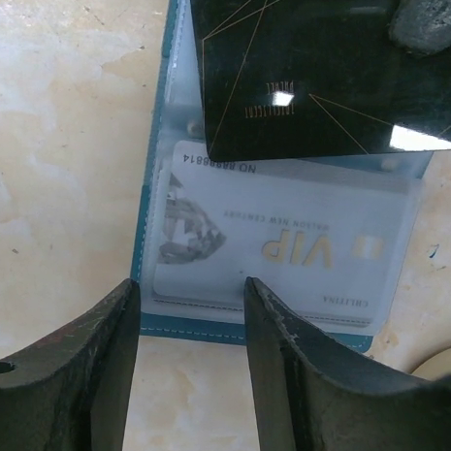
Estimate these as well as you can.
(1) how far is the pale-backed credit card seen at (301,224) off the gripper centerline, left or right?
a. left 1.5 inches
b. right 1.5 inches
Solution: b. right 1.5 inches
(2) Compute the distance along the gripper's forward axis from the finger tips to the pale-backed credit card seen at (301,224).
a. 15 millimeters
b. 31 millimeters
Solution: a. 15 millimeters
